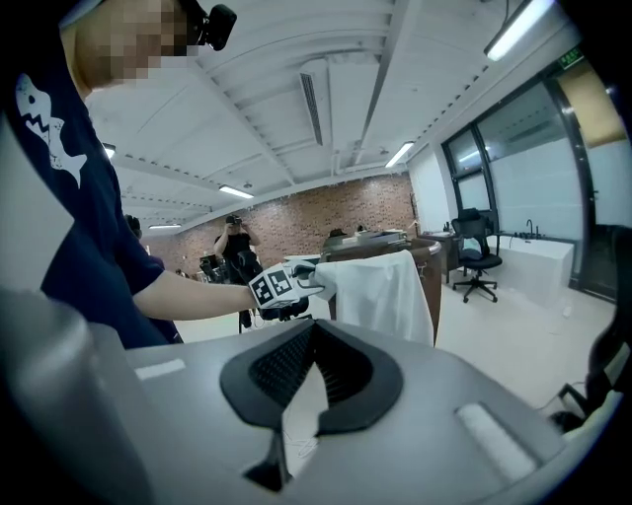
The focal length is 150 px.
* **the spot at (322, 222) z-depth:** 164 inches
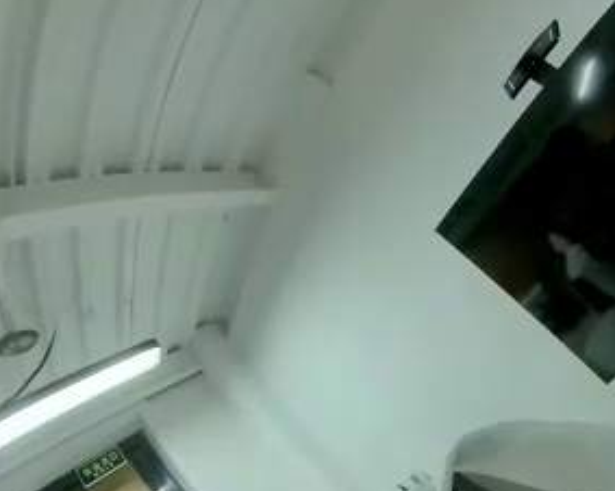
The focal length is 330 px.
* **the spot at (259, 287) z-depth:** 90 inches
